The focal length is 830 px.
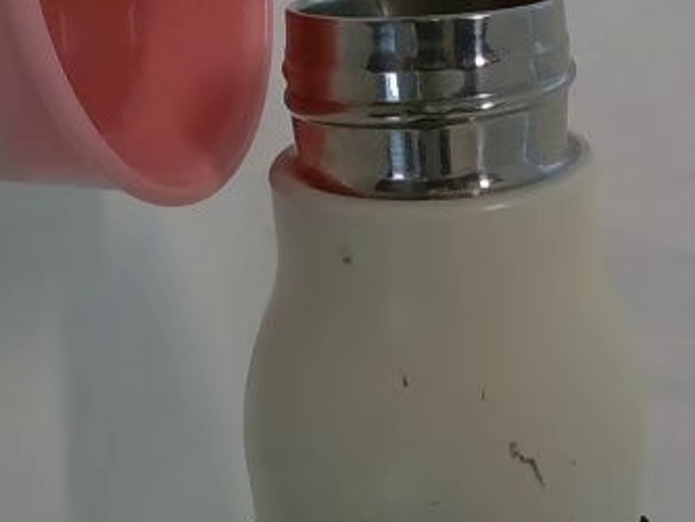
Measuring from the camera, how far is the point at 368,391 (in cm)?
11.6

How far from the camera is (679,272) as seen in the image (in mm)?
456

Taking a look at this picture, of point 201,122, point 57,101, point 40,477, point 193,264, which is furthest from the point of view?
point 193,264

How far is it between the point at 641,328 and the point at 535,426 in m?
0.375

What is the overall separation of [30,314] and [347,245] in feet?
0.418

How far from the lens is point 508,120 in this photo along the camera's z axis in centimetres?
10.7

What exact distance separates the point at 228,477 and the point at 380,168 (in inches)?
9.14

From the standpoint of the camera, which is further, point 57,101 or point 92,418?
point 92,418

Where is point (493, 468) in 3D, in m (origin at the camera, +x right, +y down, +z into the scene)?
(0.021, 0.030, 0.115)

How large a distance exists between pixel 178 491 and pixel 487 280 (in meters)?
0.200

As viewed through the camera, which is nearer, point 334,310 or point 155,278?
point 334,310

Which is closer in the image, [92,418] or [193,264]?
[92,418]

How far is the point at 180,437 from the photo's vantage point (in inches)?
11.04

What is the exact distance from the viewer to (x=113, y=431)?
0.244m

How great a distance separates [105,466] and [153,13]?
0.142 m

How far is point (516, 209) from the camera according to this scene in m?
0.108

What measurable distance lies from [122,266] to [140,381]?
0.119 ft

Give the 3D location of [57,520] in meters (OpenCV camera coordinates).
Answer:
(-0.075, 0.068, 0.219)

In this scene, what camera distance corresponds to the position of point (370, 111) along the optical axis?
0.352 feet

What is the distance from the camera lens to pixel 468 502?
0.382 ft

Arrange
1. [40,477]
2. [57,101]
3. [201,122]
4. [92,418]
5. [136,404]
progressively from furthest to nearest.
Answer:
[136,404], [92,418], [40,477], [201,122], [57,101]

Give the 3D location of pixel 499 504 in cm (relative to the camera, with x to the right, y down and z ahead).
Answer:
(2.2, 3.5, 11.6)

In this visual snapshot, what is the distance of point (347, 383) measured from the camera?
11.7cm
